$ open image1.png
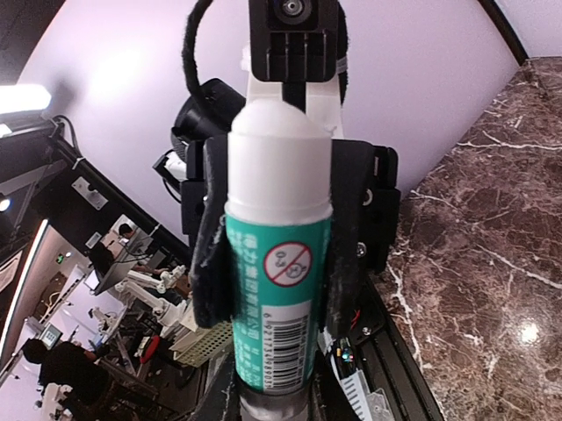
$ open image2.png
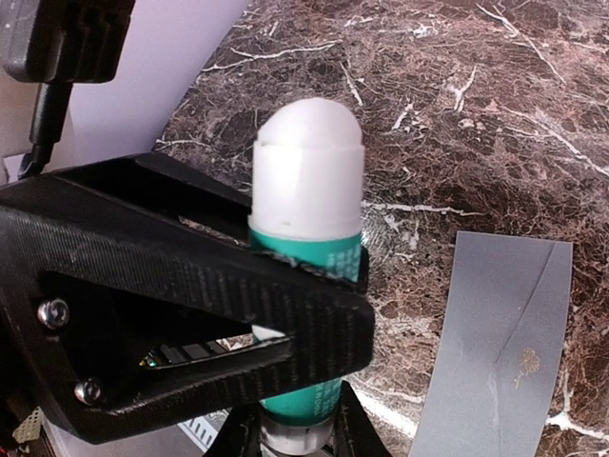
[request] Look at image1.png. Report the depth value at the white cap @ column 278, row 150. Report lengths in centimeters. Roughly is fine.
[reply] about 5 cm
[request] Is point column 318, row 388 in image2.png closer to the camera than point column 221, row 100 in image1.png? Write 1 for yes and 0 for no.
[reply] 1
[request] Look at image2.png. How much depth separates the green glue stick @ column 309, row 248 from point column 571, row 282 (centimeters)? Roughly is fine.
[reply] about 14 cm
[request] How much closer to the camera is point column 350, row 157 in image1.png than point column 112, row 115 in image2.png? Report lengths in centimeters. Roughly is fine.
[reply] 39 cm
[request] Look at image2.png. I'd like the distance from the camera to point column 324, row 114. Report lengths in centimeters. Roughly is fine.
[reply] about 6 cm
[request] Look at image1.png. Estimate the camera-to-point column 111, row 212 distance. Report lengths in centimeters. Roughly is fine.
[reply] about 77 cm
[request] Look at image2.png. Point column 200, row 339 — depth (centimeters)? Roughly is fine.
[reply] about 10 cm
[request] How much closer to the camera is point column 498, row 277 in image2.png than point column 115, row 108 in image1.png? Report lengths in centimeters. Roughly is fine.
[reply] 35 cm
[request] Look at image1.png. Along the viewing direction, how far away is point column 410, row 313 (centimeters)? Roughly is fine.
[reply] about 42 cm
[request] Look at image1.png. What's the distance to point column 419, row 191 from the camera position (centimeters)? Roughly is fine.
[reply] about 61 cm
